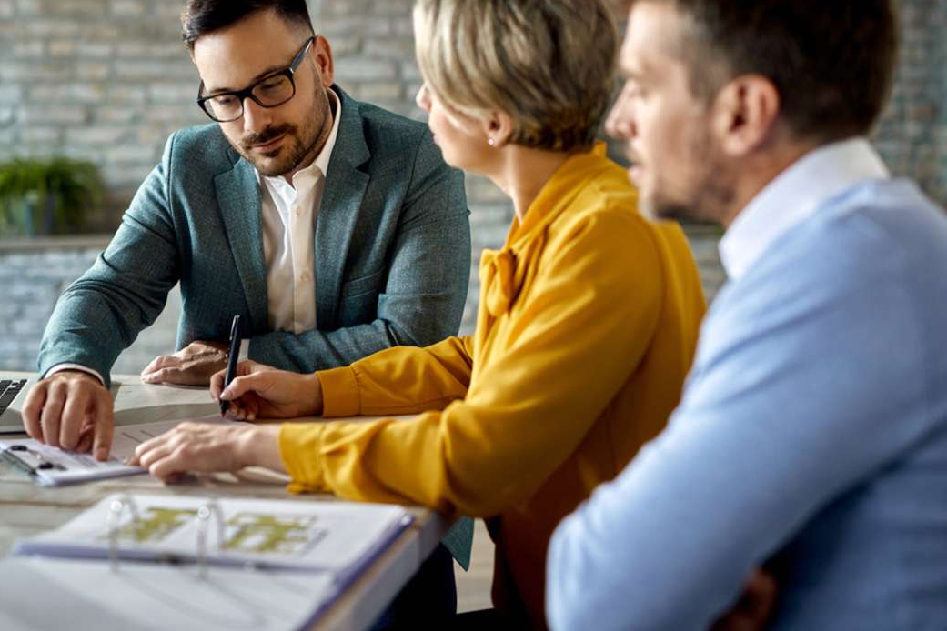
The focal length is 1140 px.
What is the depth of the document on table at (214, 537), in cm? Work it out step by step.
Endpoints: (17, 552), (412, 517)
Physical size ~ 39.1 cm
Apparent size = sqrt((412 - 17)**2 + (552 - 517)**2) = 397 px
Distance = focal length * physical size / apparent size = 1140 * 39.1 / 397 = 112.3 cm
